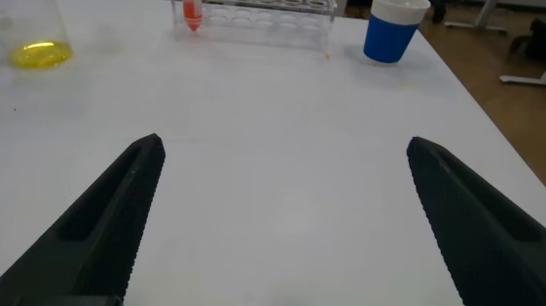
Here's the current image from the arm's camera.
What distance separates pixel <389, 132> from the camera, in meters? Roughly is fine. 0.37 m.
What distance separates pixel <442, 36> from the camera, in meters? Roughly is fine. 2.60 m.
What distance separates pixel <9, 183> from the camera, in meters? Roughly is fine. 0.27 m.
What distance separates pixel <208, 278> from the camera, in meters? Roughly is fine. 0.23 m.
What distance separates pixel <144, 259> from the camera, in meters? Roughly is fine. 0.23 m.
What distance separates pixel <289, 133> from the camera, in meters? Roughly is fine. 0.35 m.
